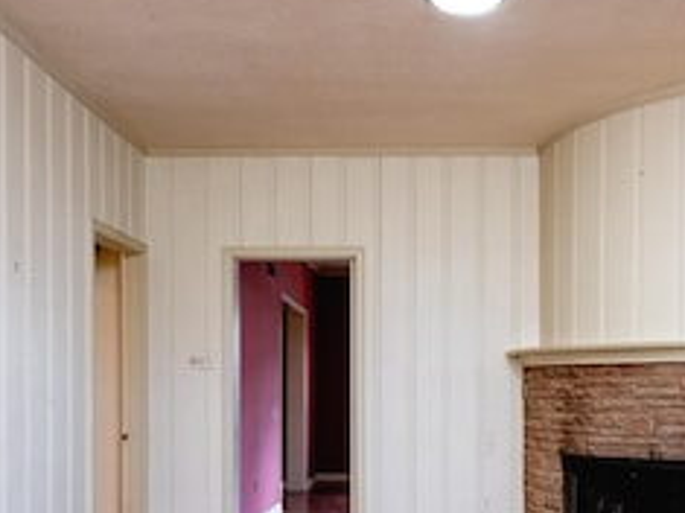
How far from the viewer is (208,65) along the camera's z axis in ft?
13.6

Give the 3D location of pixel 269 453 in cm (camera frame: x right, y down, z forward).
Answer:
(-65, 181, 744)

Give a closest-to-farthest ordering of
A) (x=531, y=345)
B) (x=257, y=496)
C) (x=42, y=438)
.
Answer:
(x=42, y=438), (x=531, y=345), (x=257, y=496)

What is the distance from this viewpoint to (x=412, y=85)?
4337mm

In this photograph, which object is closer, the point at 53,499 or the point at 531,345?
the point at 53,499

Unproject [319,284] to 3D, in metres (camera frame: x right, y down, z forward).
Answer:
(-0.27, 0.43, 11.27)

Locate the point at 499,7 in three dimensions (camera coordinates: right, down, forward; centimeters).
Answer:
(64, -96, 344)

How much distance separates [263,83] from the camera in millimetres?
4340

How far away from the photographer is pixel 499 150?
5420mm

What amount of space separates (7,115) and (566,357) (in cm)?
306

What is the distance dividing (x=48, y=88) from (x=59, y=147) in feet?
0.89

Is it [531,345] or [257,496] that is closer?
[531,345]

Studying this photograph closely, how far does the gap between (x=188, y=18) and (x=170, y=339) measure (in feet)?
7.97

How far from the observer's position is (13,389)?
3643 millimetres

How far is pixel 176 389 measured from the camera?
5.43 m

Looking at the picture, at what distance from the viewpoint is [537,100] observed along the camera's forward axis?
14.8ft

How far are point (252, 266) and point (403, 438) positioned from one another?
2.32 metres

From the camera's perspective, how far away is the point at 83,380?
4.45 meters

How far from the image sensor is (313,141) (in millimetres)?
5319

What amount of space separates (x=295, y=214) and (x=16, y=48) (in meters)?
2.08

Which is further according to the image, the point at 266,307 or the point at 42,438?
the point at 266,307

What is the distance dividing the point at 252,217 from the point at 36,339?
1.95 meters

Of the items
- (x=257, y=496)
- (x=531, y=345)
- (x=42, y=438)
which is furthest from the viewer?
(x=257, y=496)
